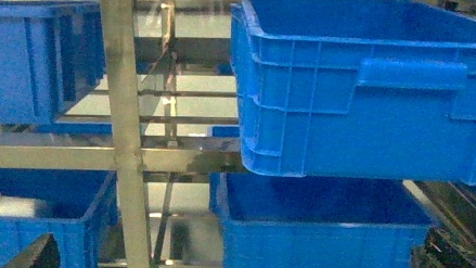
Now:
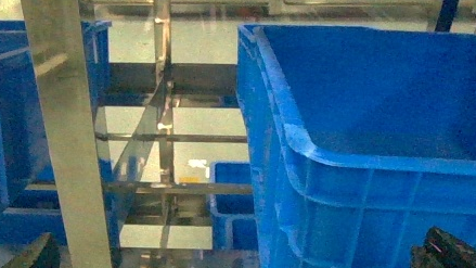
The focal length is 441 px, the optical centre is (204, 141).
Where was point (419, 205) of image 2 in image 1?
[322, 64]
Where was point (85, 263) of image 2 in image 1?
[122, 138]
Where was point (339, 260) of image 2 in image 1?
[281, 103]
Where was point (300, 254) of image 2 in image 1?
[259, 103]
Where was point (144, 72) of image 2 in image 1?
[152, 44]
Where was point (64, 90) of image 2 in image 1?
[117, 11]
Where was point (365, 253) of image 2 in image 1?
[296, 97]
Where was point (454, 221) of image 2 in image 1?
[343, 74]
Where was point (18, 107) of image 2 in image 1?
[69, 45]
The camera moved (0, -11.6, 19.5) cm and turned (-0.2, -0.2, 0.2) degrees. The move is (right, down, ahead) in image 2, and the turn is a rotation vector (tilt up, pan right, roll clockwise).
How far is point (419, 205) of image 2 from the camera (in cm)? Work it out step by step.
In image 1: (322, 64)
Lens distortion: small
With the camera's turn undone = (322, 64) rotated by (0.2, 0.2, -0.2) degrees = (323, 62)
Parallax in y = 62 − 205 = -143 px
Pixels from centre = 62 − 141 = -79 px
Depth = (focal length × move down − pixels from centre × move ahead) ÷ parallax = (441 × (-11.6) − (-79) × 19.5) ÷ (-143) = (-5115.6 − (-1540.5)) ÷ (-143) = -3575.1 ÷ (-143) = 25.0 cm
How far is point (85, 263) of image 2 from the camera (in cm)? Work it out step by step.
In image 1: (122, 138)
Lens distortion: small
With the camera's turn undone = (122, 138) rotated by (0.2, 0.2, -0.2) degrees = (124, 137)
Parallax in y = 137 − 263 = -126 px
Pixels from centre = 137 − 141 = -4 px
Depth = (focal length × move down − pixels from centre × move ahead) ÷ parallax = (441 × (-11.6) − (-4) × 19.5) ÷ (-126) = (-5115.6 − (-78)) ÷ (-126) = -5037.6 ÷ (-126) = 40.0 cm
